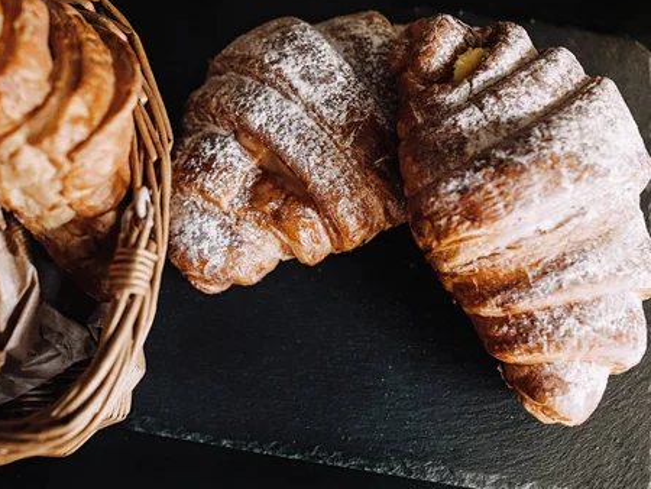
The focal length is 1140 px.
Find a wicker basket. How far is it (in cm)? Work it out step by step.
Location: (128, 308)
Endpoints: (45, 456), (136, 35)
Size in pixels = sqrt((136 - 45)^2 + (456 - 35)^2) = 431 px
Real size: about 18.2 cm
Distance = focal length * real size / size in pixels = 1140 * 18.2 / 431 = 48.1 cm
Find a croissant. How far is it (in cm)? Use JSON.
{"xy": [20, 88], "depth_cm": 45.5}
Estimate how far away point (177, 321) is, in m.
0.608
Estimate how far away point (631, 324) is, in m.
0.531
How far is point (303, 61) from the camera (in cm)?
55.2
